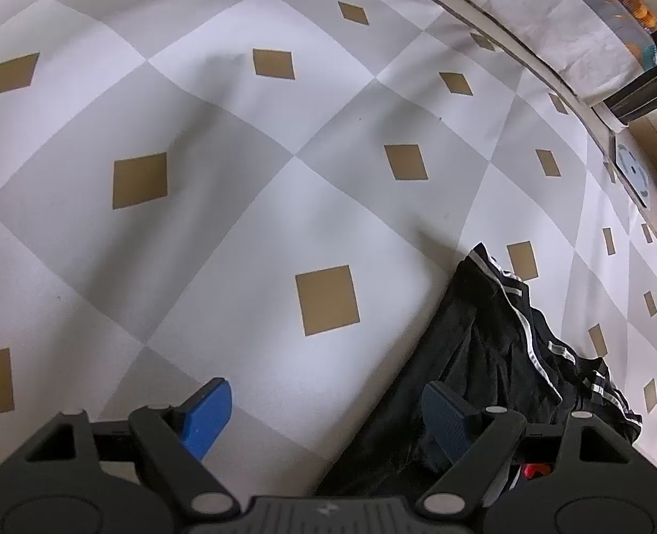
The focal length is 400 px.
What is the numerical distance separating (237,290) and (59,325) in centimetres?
12.6

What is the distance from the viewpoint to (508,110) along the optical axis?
0.492 metres

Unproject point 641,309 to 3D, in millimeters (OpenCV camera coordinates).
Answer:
(530, 60, 512)

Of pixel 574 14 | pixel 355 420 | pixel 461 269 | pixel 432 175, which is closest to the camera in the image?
pixel 355 420

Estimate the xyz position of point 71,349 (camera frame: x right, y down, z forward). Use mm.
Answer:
(-165, 50, 212)

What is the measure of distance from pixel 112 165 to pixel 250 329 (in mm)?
166

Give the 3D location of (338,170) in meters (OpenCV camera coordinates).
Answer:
(0.009, -0.083, 0.336)

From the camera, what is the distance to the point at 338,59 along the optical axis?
0.405 metres

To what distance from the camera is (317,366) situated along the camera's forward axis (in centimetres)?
25.5

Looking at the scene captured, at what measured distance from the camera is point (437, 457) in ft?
0.847

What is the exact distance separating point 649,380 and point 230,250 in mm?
622

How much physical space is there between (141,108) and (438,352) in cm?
30.9

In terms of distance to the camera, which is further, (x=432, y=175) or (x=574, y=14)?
(x=574, y=14)

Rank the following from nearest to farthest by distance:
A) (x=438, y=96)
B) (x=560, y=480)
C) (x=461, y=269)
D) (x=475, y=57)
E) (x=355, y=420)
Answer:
(x=560, y=480) < (x=355, y=420) < (x=461, y=269) < (x=438, y=96) < (x=475, y=57)

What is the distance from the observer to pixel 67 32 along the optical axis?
0.261 m

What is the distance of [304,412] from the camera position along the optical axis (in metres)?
0.241

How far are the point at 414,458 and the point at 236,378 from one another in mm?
137

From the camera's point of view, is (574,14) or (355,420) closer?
(355,420)

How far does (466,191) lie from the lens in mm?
404

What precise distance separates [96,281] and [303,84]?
0.269 metres

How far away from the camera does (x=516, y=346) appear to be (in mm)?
321

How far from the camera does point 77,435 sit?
7.0 cm

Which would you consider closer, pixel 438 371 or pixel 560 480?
pixel 560 480
